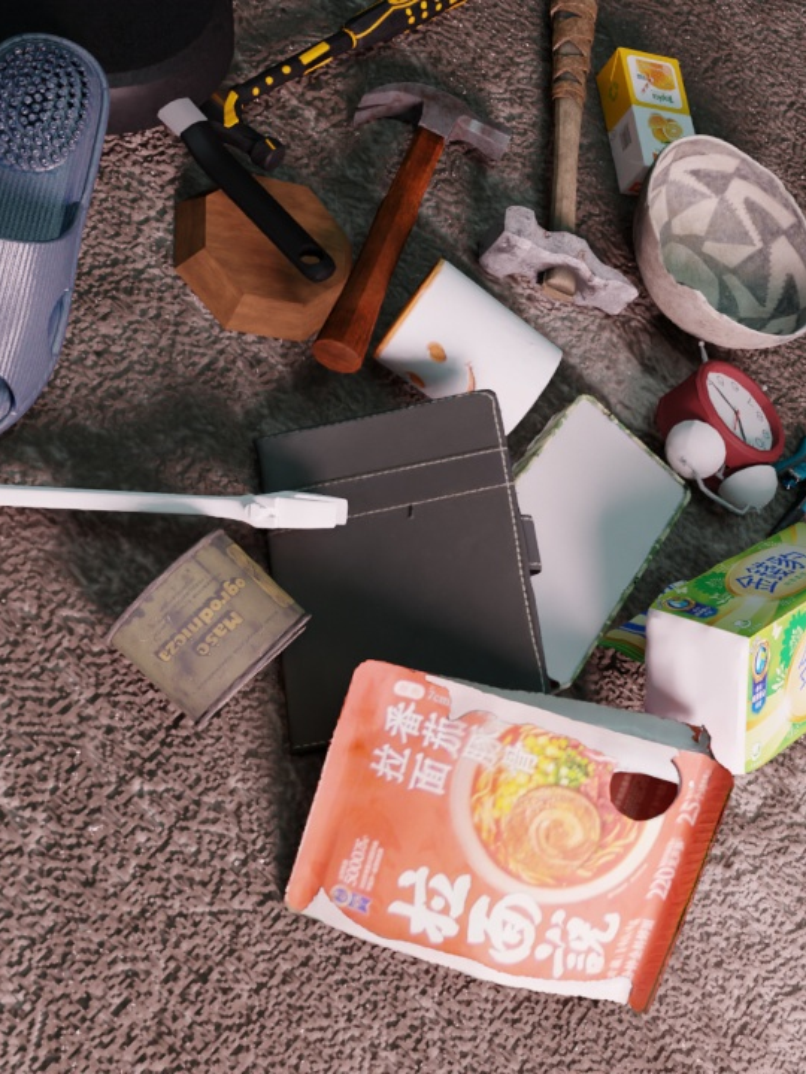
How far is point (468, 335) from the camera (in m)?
0.898
